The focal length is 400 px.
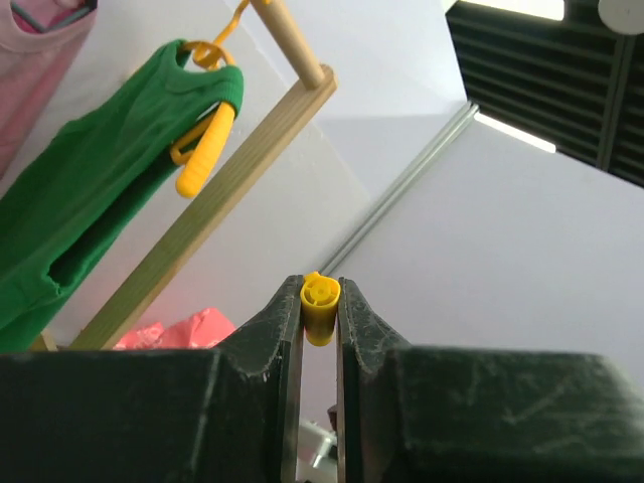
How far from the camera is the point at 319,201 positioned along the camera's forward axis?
35.10 inches

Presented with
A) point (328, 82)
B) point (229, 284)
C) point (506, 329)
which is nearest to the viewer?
point (328, 82)

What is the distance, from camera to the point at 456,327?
0.819 metres

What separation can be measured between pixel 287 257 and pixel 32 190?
0.559 m

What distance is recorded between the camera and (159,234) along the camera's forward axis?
681 millimetres

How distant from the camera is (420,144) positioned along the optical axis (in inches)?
40.05

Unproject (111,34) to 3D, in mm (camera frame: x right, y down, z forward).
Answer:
(-248, -245, 458)

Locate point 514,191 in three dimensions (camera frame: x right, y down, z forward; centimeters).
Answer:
(43.3, -11.6, 88.3)

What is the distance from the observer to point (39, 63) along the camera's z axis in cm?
35.4

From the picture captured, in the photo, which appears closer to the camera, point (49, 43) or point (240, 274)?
point (49, 43)

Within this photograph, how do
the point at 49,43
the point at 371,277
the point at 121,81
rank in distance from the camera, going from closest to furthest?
the point at 49,43
the point at 121,81
the point at 371,277

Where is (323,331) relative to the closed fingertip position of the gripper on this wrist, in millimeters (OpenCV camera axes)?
(3, 12, -22)

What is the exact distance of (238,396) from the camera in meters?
0.045

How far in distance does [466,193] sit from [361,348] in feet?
3.037

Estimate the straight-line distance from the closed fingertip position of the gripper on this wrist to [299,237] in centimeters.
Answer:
76.6

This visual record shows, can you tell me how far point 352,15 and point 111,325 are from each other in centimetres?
62.4

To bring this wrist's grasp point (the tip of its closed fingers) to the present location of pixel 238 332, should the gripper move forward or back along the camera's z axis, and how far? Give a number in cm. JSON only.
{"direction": "back", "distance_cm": 5.7}

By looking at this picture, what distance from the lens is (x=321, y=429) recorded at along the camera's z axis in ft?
1.006

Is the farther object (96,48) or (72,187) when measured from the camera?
(96,48)

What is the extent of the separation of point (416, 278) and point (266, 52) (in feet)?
1.855

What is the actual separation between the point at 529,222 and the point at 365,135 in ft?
1.314

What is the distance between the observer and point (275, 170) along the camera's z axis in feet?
2.505

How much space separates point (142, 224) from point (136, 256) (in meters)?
0.063

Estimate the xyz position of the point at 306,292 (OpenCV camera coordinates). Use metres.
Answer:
(-0.005, 0.015, 0.119)

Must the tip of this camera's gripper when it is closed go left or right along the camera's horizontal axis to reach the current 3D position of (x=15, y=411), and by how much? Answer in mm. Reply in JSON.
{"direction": "left", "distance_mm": 22}

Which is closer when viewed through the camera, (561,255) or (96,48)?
(96,48)

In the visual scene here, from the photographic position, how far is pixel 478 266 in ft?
2.789
